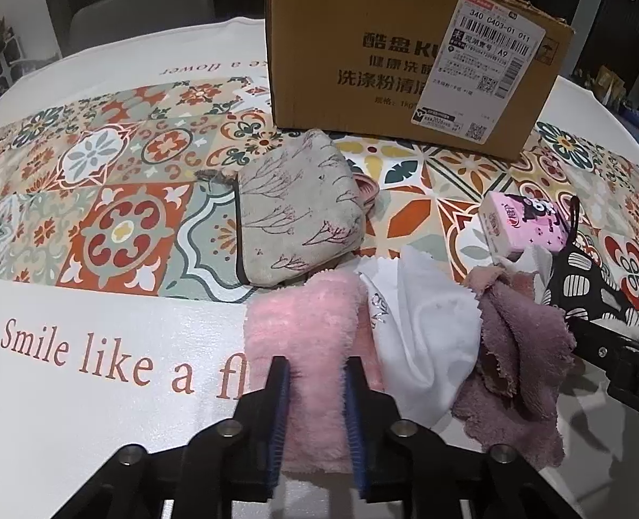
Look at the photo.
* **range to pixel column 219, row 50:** 40.0 cm.
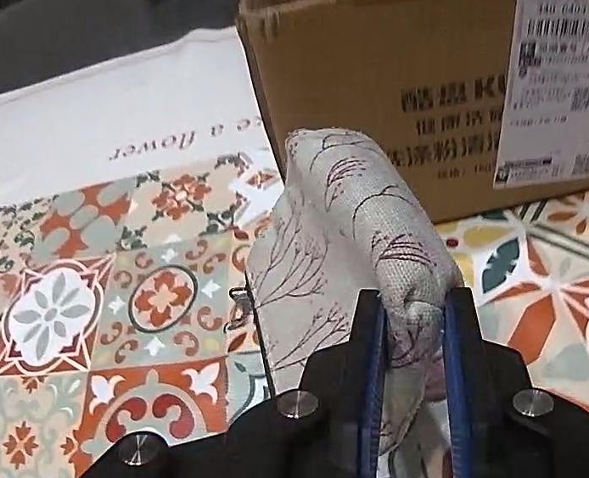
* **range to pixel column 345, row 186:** 14.1 cm.
